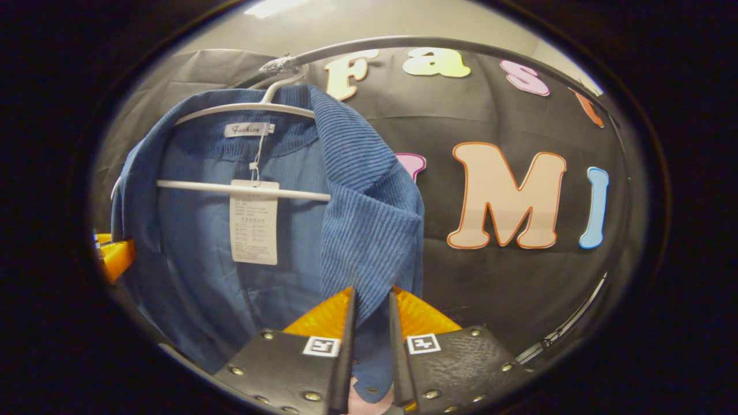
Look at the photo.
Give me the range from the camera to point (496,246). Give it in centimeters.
Approx. 41.4 centimeters.
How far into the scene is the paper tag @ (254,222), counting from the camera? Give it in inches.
Approx. 5.7 inches.
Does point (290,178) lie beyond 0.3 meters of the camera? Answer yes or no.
No.
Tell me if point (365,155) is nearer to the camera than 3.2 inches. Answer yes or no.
No.
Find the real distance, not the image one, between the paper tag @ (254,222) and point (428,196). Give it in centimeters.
Approx. 41.3 centimeters.
